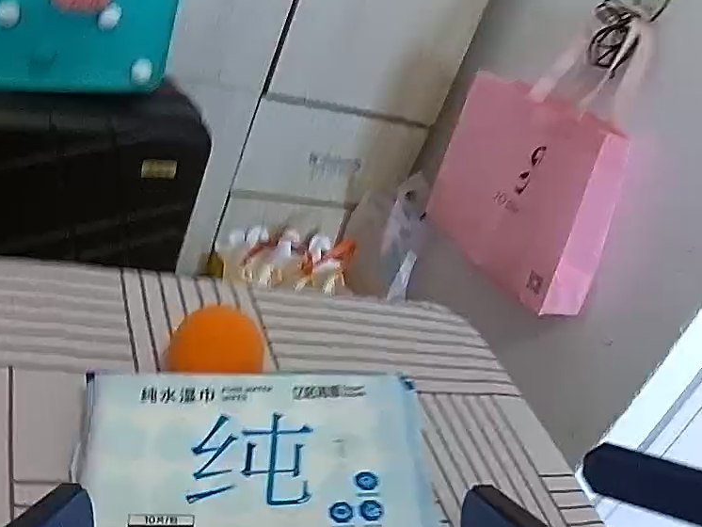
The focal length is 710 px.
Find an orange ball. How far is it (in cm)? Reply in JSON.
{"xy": [217, 341], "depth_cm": 28.5}
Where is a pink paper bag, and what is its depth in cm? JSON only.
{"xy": [531, 195], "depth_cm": 88.9}
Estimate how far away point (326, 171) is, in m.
1.216
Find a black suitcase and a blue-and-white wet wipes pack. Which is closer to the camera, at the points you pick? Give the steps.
Black suitcase: at (70, 181), depth ≈ 81.1 cm
Blue-and-white wet wipes pack: at (258, 472), depth ≈ 23.0 cm
Compare the depths: 23.0 < 81.1
Closer to the camera: blue-and-white wet wipes pack
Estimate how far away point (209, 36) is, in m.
0.977
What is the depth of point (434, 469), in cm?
31.6
